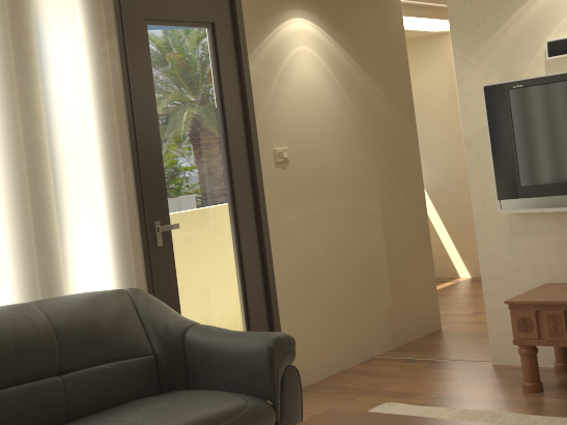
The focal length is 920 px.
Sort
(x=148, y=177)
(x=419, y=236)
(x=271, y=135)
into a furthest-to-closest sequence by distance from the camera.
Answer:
(x=419, y=236), (x=271, y=135), (x=148, y=177)

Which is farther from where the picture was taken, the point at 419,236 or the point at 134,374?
the point at 419,236

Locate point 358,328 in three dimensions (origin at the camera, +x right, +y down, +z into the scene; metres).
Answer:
(0.50, 0.76, 6.17)

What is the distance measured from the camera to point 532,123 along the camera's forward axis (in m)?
5.19

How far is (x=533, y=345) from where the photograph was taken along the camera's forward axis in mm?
4911

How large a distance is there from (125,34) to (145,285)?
131cm

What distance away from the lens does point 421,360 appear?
19.8 ft

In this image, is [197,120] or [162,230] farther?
[197,120]

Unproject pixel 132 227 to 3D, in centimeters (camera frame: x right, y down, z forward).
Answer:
(-77, 7, 471)

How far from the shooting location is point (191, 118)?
5177 millimetres

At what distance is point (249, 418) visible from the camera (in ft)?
12.4

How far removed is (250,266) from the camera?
543 cm

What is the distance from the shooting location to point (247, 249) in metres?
5.42

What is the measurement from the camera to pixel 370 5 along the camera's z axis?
6530 mm

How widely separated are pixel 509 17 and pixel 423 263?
7.14ft

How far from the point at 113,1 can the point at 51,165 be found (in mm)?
954

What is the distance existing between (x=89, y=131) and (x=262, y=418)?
1.67 metres

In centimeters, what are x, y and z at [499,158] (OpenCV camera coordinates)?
(126, -32, 534)

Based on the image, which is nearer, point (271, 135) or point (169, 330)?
point (169, 330)

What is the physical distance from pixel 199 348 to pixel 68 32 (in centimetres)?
166

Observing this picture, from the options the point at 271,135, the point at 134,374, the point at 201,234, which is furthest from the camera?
the point at 271,135

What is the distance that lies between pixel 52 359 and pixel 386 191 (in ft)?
10.8

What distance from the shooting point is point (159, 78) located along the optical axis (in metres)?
5.01
